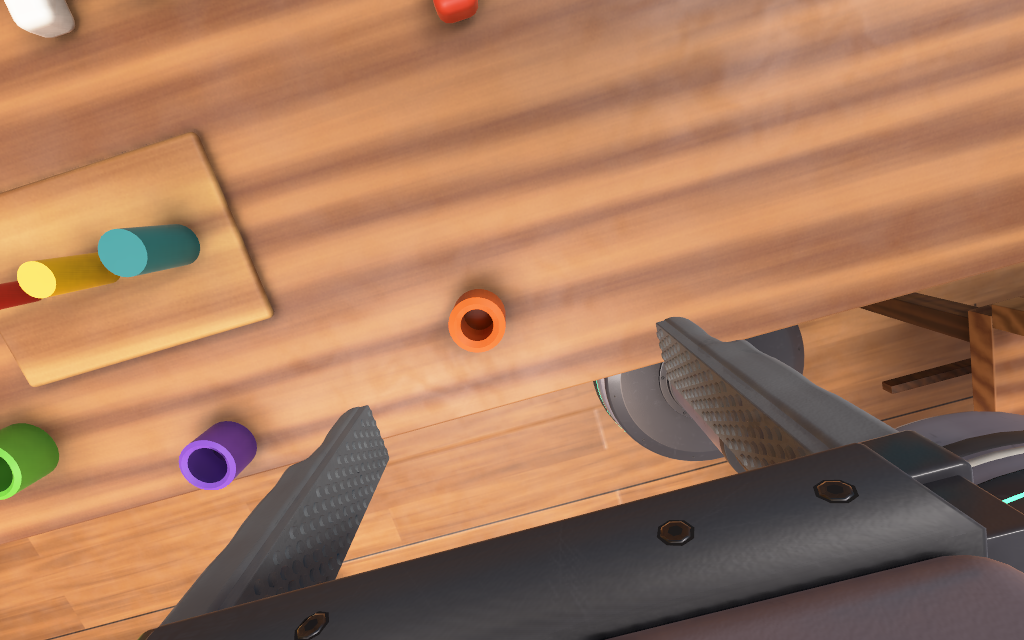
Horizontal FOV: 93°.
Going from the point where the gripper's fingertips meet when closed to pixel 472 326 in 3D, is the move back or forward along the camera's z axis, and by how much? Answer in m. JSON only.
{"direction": "forward", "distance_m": 0.168}

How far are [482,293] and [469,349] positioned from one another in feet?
0.129

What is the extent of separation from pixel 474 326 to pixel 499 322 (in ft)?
0.123

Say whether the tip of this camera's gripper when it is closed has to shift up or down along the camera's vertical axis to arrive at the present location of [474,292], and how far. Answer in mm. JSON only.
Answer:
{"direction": "up", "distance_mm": 46}

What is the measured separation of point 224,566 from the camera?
0.105 meters

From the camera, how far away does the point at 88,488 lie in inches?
15.02

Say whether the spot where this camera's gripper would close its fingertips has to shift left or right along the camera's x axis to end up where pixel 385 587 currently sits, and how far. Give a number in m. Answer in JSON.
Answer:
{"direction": "left", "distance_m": 0.020}

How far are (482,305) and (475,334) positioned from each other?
0.031m

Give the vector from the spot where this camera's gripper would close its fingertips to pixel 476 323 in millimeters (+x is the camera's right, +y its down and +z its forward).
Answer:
(-28, -25, 167)

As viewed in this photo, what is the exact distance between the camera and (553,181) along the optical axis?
1.080 feet

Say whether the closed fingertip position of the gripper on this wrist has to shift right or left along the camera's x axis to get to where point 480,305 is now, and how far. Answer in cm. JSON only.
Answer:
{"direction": "left", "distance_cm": 2.3}

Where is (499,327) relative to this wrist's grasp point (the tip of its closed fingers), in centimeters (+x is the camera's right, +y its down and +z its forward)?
(-1.1, -2.2, 13.6)

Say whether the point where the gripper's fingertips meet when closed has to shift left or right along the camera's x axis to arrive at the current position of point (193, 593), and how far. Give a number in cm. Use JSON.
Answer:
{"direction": "left", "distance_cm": 6.8}

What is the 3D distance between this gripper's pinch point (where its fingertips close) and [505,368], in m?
0.178

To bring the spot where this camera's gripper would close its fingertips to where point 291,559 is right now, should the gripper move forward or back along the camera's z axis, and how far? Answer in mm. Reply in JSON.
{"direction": "back", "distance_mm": 70}

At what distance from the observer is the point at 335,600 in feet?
0.227

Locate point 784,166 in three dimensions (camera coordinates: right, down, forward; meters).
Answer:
(0.185, -0.104, 0.329)

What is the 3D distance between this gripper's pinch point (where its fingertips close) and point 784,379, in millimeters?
95

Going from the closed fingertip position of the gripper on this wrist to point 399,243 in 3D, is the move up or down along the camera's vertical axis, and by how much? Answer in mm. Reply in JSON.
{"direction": "up", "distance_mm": 81}

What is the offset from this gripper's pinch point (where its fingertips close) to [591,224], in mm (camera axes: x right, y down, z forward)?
(53, -94, 153)
